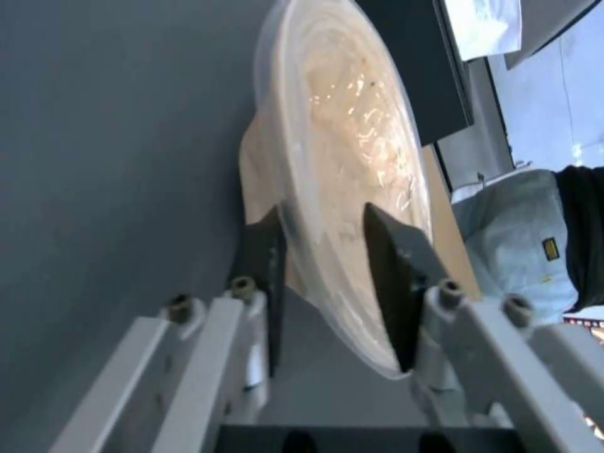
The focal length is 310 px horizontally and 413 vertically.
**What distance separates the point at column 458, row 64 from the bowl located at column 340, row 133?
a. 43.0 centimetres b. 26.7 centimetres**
b

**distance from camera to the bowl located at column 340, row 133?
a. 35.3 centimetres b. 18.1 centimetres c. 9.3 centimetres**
b

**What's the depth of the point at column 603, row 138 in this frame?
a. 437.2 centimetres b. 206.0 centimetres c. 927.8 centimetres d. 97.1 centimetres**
b

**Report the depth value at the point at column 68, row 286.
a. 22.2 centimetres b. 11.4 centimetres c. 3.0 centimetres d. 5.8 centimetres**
b

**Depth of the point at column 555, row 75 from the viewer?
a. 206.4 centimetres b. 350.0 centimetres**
a

